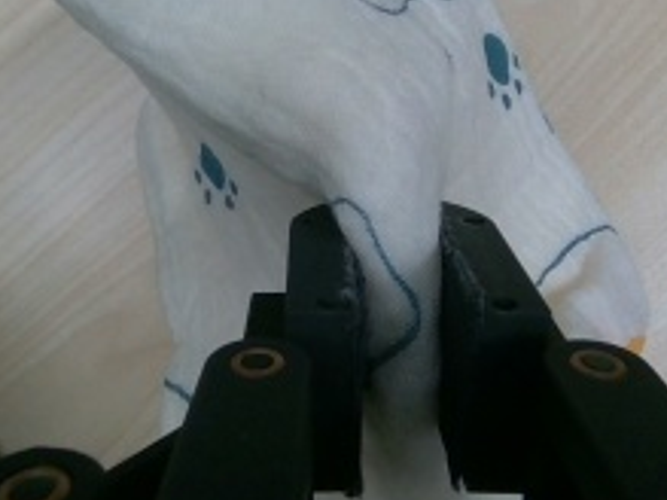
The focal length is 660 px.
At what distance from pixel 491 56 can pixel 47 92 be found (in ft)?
0.484

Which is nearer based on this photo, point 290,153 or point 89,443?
point 290,153

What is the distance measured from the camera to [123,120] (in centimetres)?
21.5

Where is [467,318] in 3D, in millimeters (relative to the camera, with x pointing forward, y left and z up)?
(82, -16, -8)

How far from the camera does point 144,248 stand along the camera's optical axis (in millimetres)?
216

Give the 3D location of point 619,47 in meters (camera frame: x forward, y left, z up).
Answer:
(0.208, -0.092, 0.065)

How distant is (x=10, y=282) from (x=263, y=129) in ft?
0.520

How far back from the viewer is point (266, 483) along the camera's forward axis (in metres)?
0.055

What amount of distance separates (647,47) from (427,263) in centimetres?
15.8

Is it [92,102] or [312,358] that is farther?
[92,102]

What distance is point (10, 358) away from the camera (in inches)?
8.65

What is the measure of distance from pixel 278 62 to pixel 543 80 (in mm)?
142

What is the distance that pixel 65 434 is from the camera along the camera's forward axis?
0.721 ft

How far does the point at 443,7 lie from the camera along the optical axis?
139 millimetres

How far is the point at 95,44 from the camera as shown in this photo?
0.705 ft

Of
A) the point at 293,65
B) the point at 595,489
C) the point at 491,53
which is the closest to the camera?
the point at 595,489

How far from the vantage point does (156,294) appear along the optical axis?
21.7cm

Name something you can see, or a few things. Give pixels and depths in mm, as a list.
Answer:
- white printed cloth [324, 80]: 92 mm
